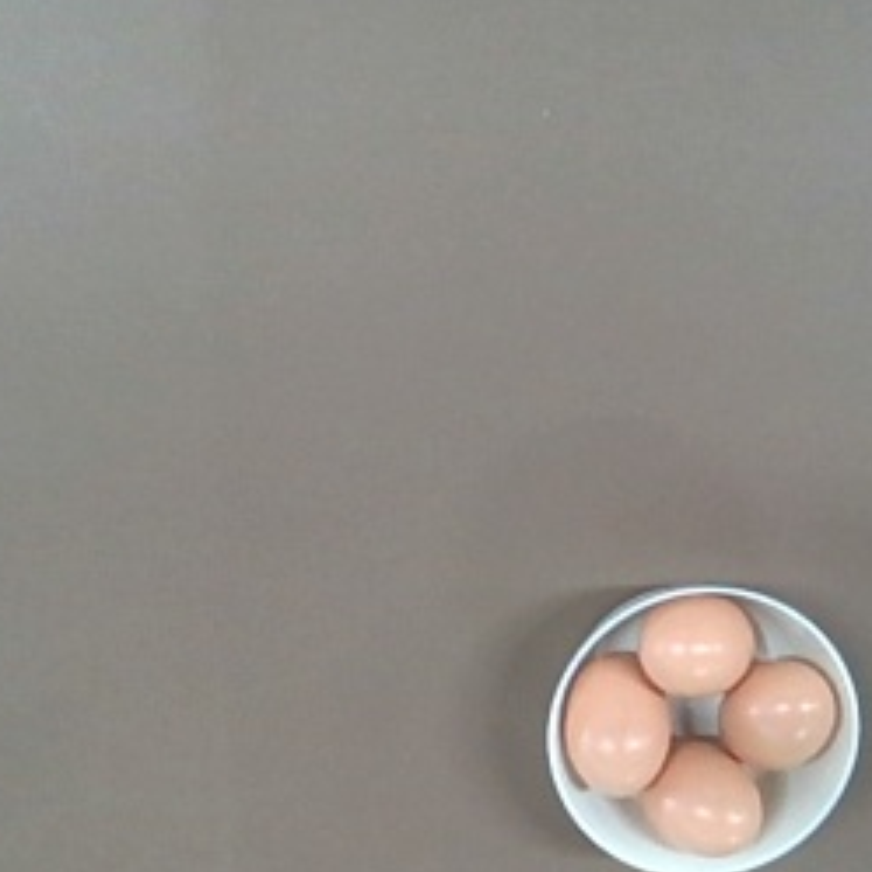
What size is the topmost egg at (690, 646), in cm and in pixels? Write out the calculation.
Real span ≈ 4.4 cm
Edge pixels: (639, 646), (754, 646)
Span in the image = 754 - 639 = 115 px
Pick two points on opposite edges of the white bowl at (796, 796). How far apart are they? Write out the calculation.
Real span ≈ 11.9 cm
Edge pixels: (548, 731), (859, 731)
Span in the image = 859 - 548 = 311 px
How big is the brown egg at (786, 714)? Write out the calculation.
Real span ≈ 4.3 cm
Edge pixels: (723, 714), (838, 714)
Span in the image = 838 - 723 = 115 px
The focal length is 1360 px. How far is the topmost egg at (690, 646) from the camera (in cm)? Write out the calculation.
Depth = focal length × real span / span in the image = 1360 × 4.4 / 115 = 52.0 cm
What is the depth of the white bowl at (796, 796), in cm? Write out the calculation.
Depth = focal length × real span / span in the image = 1360 × 11.9 / 311 = 52.0 cm
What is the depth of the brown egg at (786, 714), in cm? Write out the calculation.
Depth = focal length × real span / span in the image = 1360 × 4.3 / 115 = 50.9 cm
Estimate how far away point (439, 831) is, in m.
0.573
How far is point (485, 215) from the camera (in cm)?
51.4
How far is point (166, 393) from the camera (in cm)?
52.9
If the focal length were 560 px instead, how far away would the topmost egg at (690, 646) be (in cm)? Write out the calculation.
Depth = focal length × real span / span in the image = 560 × 4.4 / 115 = 21.4 cm
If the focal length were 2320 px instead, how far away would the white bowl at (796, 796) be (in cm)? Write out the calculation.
Depth = focal length × real span / span in the image = 2320 × 11.9 / 311 = 88.8 cm
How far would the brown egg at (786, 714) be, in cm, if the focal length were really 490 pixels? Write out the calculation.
Depth = focal length × real span / span in the image = 490 × 4.3 / 115 = 18.3 cm
